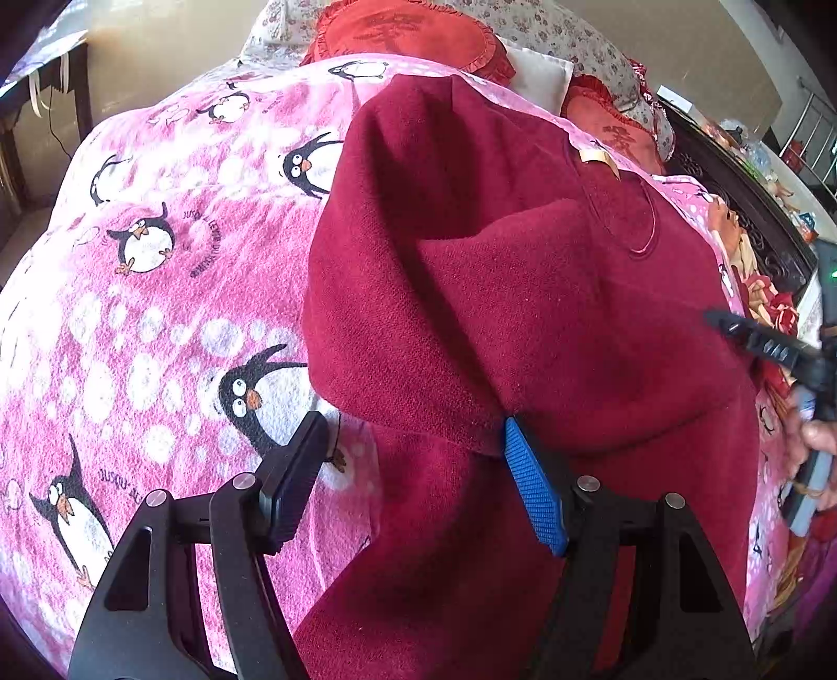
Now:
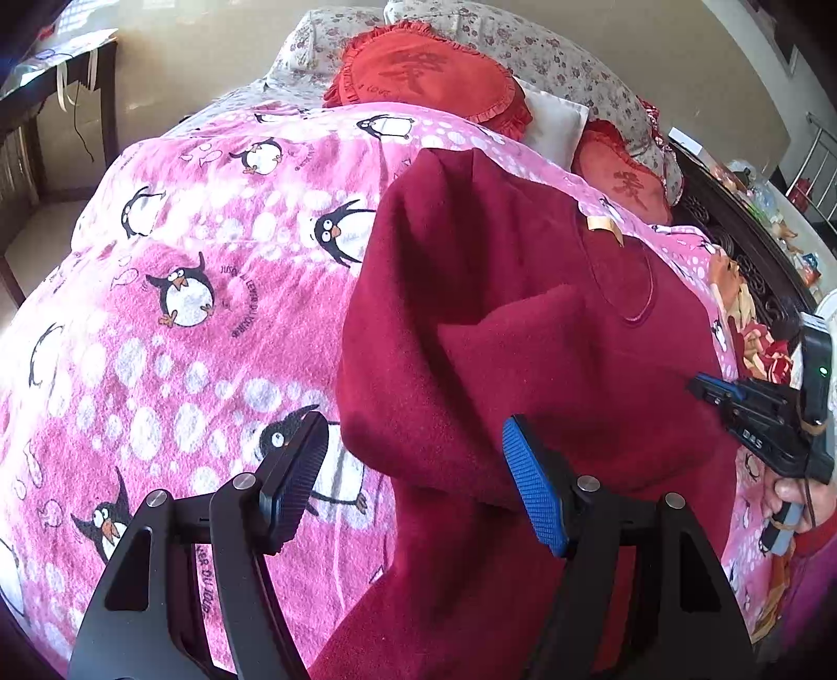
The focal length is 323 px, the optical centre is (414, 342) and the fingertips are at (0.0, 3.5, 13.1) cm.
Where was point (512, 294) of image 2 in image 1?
[503, 214]
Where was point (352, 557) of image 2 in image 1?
[331, 525]
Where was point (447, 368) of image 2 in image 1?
[431, 287]
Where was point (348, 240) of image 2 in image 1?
[319, 173]
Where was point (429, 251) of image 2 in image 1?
[407, 166]
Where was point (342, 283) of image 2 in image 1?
[314, 215]
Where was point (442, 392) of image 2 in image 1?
[426, 312]
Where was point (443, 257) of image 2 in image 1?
[423, 173]
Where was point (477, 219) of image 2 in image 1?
[460, 140]
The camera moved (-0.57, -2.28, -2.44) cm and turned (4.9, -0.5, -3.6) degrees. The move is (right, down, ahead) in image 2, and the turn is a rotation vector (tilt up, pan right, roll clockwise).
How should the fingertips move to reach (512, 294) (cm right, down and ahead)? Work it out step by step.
Match in image 1: (503, 214)
Lens distortion: too large to triangulate
Estimated depth ≈ 20.5 cm
Right of the camera ≈ 6.5 cm
Down from the camera ≈ -3.2 cm
Offset = (right, down, depth) − fingertips = (6.5, -3.2, 20.5) − (0.0, 3.5, 13.1) = (6.5, -6.7, 7.4) cm
Between the fingers? no
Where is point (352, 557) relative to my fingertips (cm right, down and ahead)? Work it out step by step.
Match in image 1: (331, 525)
Lens distortion: significant, but it mostly cancels in the depth
With the camera's turn undone = (331, 525) rotated by (-4.9, 0.5, 3.6) degrees = (317, 557)
Shift in x = 317 − 352 = -35 px
Pixels from centre = 317 − 414 = -97 px
Depth = (focal length × move right − pixels from centre × move ahead) ÷ shift = (323 × (-0.57) − (-97) × (-2.44)) ÷ (-35) = (-184.11 − 236.68) ÷ (-35) = -420.79 ÷ (-35) = 12.0 cm
Right of the camera ≈ -2.8 cm
Down from the camera ≈ 9.7 cm
Offset = (right, down, depth) − fingertips = (-2.8, 9.7, 12.0) − (0.0, 3.5, 13.1) = (-2.8, 6.2, -1.1) cm
Between the fingers? no
